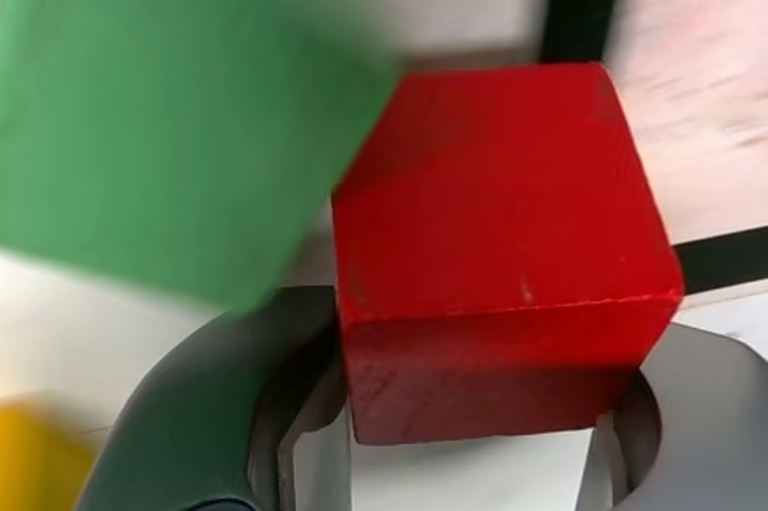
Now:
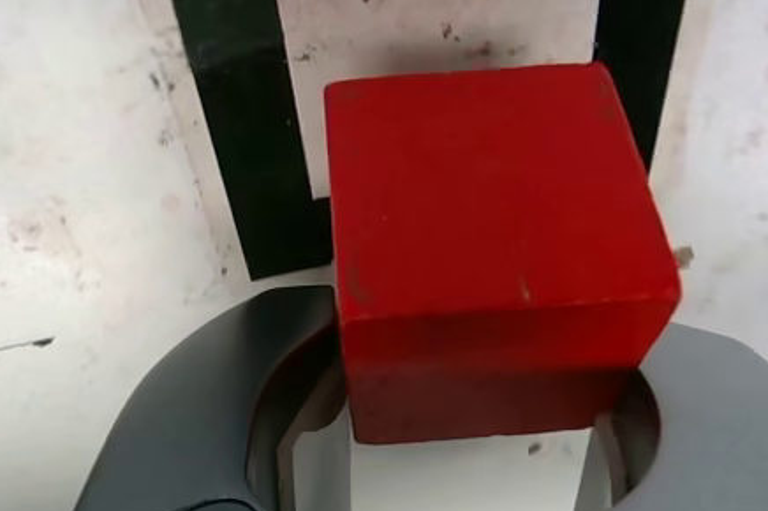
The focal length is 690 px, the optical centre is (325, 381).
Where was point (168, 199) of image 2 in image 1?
hidden
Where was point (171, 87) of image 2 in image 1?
hidden
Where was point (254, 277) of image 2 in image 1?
hidden
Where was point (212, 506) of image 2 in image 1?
on the gripper
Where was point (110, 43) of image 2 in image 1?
hidden
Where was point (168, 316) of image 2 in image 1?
hidden
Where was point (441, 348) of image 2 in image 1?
on the gripper
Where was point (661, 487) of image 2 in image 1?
on the gripper
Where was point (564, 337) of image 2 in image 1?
on the gripper
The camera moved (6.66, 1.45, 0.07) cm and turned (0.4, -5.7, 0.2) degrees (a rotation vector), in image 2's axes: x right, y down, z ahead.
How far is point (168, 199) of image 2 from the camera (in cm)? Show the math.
In image 1: hidden, so can't triangulate
Depth ≈ 14.9 cm
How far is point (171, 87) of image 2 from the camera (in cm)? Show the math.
In image 1: hidden, so can't triangulate
Depth ≈ 13.2 cm
